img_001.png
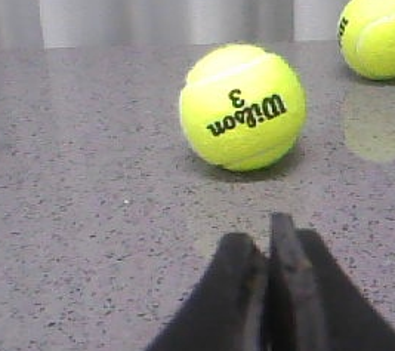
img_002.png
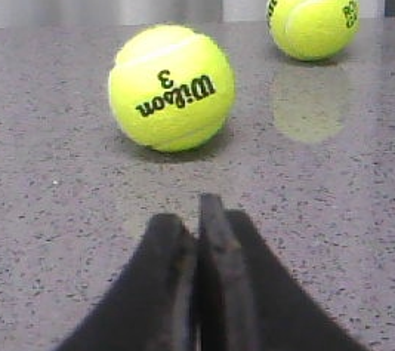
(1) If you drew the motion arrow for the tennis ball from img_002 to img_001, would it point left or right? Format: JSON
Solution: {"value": "right"}
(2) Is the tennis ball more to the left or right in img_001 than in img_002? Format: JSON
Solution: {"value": "right"}
